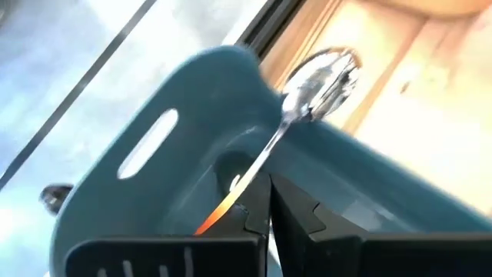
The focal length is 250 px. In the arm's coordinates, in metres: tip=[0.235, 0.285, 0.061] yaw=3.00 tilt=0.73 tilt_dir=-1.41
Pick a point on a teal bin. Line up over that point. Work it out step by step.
Teal bin: pixel (177, 177)
Going straight down, the gripper lands at: (287, 201)
Offset right in the image ≈ -0.075 m
Offset up in the image ≈ 0.017 m
Image right, in the arm's axes = (cos(yaw), sin(yaw)) = (cos(3.00), sin(3.00)) = (-0.990, 0.141)
Image up, in the arm's axes = (-sin(yaw), cos(yaw)) = (-0.141, -0.990)
Move = offset right × image right + offset up × image up = -0.075 × (-0.990, 0.141) + 0.017 × (-0.141, -0.990) = (0.072, -0.027) m
New position = tip + move = (0.235, 0.285) + (0.072, -0.027) = (0.307, 0.258) m
Distance to move = √(0.072² + (-0.027)²) = 0.077 m
Already lined up (within 0.02 m)? 0.077 ≥ 0.02, so no
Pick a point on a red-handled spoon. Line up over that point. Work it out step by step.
Red-handled spoon: pixel (268, 146)
Going straight down, the gripper lands at: (287, 201)
Offset right in the image ≈ -0.006 m
Offset up in the image ≈ 0.029 m
Image right, in the arm's axes = (cos(yaw), sin(yaw)) = (cos(3.00), sin(3.00)) = (-0.990, 0.141)
Image up, in the arm's axes = (-sin(yaw), cos(yaw)) = (-0.141, -0.990)
Move = offset right × image right + offset up × image up = -0.006 × (-0.990, 0.141) + 0.029 × (-0.141, -0.990) = (0.002, -0.030) m
New position = tip + move = (0.235, 0.285) + (0.002, -0.030) = (0.237, 0.255) m
Distance to move = √(0.002² + (-0.030)²) = 0.030 m
Already lined up (within 0.02 m)? 0.030 ≥ 0.02, so no
